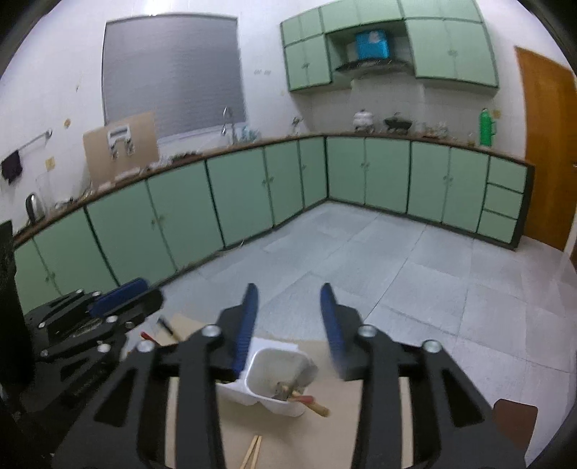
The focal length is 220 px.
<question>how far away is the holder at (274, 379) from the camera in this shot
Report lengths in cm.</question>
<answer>24.1 centimetres</answer>
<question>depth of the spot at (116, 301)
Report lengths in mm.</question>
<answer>129 millimetres</answer>
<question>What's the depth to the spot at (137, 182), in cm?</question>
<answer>108.0 centimetres</answer>
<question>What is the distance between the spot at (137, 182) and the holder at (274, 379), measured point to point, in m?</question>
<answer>1.325 metres</answer>
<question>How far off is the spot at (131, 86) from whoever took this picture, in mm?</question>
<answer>1141 millimetres</answer>
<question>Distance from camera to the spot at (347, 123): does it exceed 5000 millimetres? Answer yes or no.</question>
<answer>No</answer>
